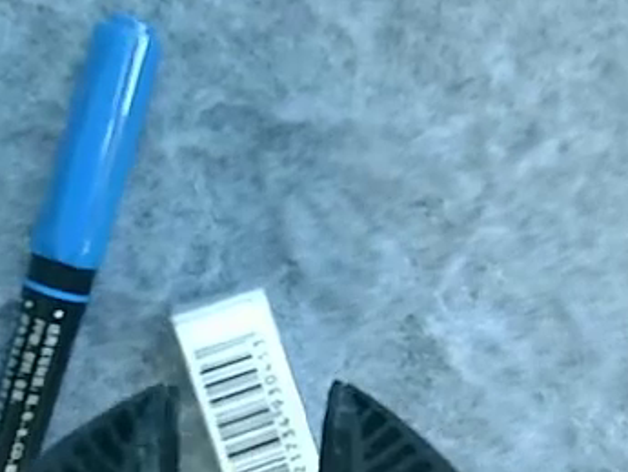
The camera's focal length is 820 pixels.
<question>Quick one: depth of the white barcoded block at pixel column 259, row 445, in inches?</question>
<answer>It's about 5.4 in away.</answer>
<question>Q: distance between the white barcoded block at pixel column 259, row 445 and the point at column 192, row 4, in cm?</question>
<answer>Estimated: 7.6 cm.</answer>
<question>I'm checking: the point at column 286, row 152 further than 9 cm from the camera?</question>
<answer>Yes.</answer>
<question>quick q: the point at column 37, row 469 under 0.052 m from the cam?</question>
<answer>No.</answer>
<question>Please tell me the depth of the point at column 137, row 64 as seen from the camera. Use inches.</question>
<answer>Looks like 5.2 in.</answer>
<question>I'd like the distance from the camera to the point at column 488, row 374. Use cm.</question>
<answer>Roughly 15.2 cm.</answer>
